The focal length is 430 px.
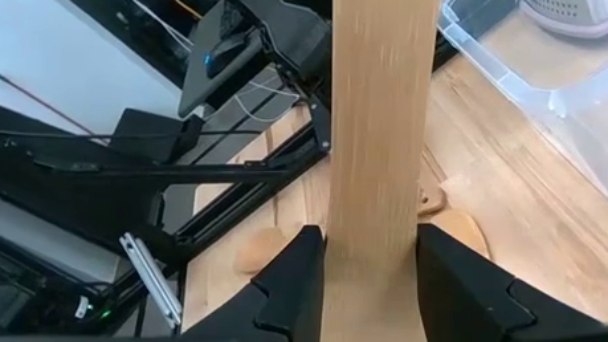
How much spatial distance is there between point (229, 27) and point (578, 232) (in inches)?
35.52

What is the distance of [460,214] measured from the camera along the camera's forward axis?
0.402m

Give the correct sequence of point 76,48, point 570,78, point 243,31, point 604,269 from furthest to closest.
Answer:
point 76,48 → point 243,31 → point 570,78 → point 604,269

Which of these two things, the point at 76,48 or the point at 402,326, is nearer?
the point at 402,326

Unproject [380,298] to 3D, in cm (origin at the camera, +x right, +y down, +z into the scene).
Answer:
(1.9, 3.1, 10.2)

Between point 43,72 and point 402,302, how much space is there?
3.851 m

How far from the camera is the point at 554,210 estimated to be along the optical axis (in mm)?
342

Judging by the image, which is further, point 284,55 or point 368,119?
point 284,55

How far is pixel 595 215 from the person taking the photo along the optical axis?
317mm

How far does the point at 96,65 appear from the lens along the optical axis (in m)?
3.376

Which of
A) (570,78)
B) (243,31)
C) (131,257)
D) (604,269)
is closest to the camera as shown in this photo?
(604,269)

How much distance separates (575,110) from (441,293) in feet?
0.624

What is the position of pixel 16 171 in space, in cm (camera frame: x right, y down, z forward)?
(-34.8, 0.1, 54.0)

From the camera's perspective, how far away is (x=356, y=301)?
103 mm

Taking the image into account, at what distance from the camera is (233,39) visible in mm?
1028

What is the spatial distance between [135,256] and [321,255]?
0.615m

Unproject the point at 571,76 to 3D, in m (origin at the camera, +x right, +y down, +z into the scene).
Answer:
(0.265, -0.094, 0.407)

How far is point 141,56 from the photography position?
11.331 ft

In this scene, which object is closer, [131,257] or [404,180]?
[404,180]

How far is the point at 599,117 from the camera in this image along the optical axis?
23.1cm

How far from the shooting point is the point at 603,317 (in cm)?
27.6

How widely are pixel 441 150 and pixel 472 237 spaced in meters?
0.124

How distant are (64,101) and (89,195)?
10.887ft
